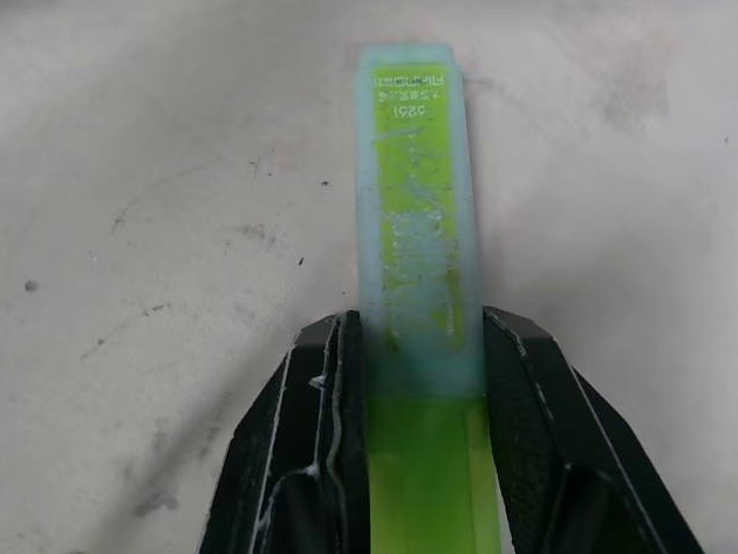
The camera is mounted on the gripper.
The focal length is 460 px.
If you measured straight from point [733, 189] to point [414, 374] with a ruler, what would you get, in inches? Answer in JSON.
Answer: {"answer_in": 4.1}
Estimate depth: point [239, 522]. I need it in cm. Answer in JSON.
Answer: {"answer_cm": 5.4}
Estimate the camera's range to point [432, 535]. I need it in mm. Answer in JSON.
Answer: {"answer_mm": 82}
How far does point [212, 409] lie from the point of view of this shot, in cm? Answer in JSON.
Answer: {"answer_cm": 9.5}
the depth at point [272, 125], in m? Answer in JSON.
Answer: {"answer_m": 0.111}
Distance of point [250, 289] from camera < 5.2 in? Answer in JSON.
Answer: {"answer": true}
